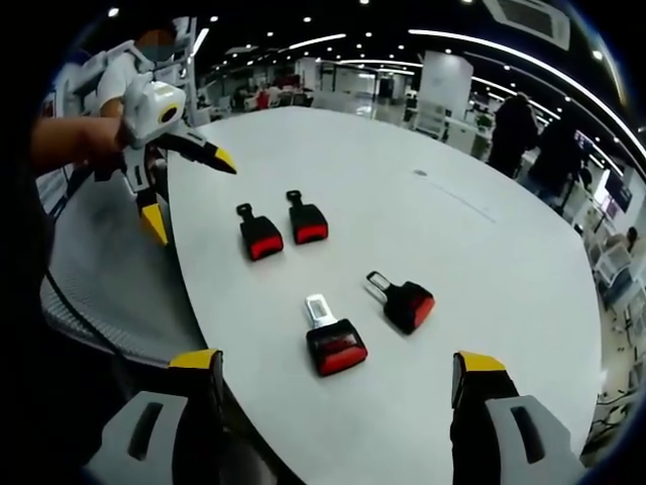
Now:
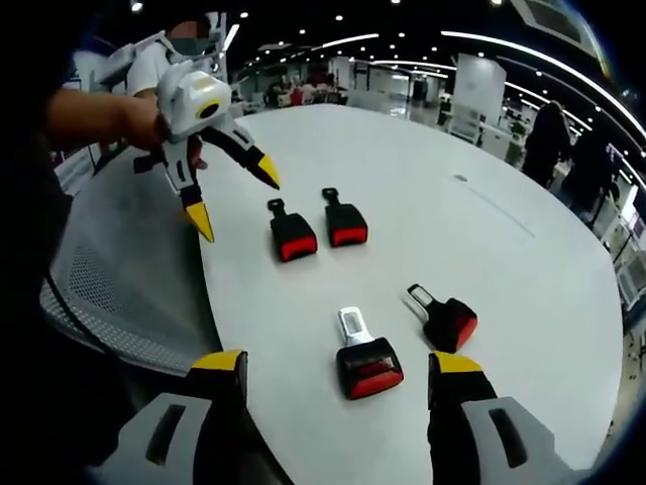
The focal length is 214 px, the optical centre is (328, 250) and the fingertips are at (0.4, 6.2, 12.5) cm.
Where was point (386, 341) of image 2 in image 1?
[348, 321]
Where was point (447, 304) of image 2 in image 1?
[403, 287]
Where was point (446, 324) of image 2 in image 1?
[403, 304]
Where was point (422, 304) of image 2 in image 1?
[380, 288]
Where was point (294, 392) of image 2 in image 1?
[271, 374]
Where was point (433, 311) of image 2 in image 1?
[391, 294]
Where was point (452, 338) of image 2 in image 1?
[411, 317]
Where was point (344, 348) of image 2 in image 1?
[312, 330]
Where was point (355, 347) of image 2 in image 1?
[321, 328]
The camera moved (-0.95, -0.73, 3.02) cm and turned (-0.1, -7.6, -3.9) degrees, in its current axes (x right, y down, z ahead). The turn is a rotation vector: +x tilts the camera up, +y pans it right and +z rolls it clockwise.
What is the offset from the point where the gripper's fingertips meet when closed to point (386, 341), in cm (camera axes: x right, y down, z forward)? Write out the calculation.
Same point in image 1: (348, 321)
Lens distortion: too large to triangulate
Depth by eye ~ 17.5 cm
Right of the camera ~ 5.1 cm
Down from the camera ~ 8.1 cm
From the fingertips = (right, down, depth) - fingertips = (5.1, 8.1, 17.5) - (0.4, 6.2, 12.5) = (4.7, 1.9, 5.0) cm
Is that point where the fingertips would close? no
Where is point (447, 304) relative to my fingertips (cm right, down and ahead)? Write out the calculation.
Same point in image 1: (403, 287)
Lens distortion: too large to triangulate
Depth by eye ~ 19.7 cm
Right of the camera ~ 12.6 cm
Down from the camera ~ 5.7 cm
From the fingertips = (right, down, depth) - fingertips = (12.6, 5.7, 19.7) - (0.4, 6.2, 12.5) = (12.2, -0.5, 7.2) cm
Is that point where the fingertips would close? no
